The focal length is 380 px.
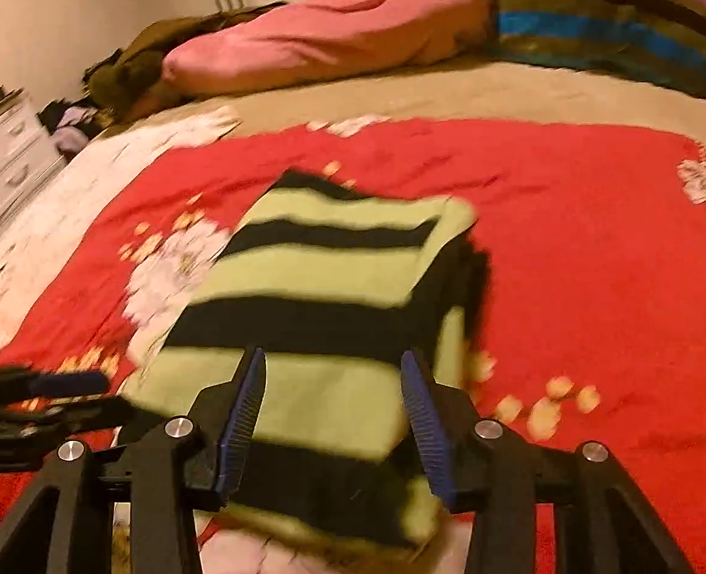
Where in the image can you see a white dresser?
(0, 149)

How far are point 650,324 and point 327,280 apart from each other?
234 millimetres

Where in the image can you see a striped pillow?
(610, 15)

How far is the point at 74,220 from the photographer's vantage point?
54.1 centimetres

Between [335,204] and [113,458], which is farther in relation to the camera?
[335,204]

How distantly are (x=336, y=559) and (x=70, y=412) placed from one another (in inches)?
6.16

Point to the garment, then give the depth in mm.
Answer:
[336,290], 206 mm

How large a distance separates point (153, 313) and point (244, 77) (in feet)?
2.207

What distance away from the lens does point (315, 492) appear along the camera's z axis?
0.495 feet

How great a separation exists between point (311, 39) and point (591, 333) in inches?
29.83

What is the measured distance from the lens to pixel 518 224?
0.304 meters

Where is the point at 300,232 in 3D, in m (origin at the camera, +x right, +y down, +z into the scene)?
(-0.037, -0.038, 0.256)

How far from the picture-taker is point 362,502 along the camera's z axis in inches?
5.51

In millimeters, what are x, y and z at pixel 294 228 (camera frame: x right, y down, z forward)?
(-41, -42, 262)

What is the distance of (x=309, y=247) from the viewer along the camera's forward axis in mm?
238

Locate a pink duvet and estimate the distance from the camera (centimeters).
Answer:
[336, 34], 64.8 centimeters

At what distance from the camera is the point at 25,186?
1.173 m

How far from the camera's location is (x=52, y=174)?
4.301 feet

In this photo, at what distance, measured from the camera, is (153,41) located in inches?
31.94

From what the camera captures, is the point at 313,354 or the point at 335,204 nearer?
the point at 313,354

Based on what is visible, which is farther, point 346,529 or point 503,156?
point 503,156
